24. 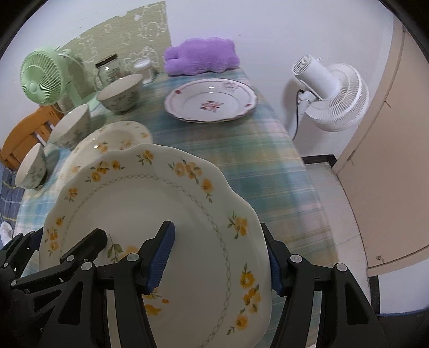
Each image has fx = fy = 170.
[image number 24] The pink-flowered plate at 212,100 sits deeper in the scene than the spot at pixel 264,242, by 23 cm.
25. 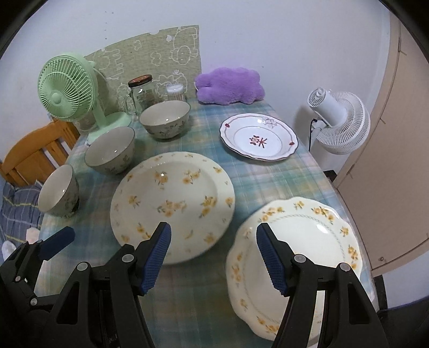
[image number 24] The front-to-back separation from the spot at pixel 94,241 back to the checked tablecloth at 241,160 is 13 cm.
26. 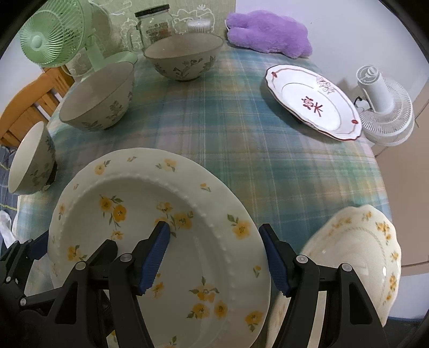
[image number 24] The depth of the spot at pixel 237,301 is 8 cm.
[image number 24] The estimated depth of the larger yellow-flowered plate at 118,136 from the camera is 26 cm.
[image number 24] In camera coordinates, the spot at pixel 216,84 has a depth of 33 cm.
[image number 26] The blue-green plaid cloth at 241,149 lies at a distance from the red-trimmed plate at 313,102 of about 17 cm.
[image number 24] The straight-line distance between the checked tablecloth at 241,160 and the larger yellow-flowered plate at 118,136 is 22 cm.
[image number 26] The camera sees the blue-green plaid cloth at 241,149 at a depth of 19 cm.
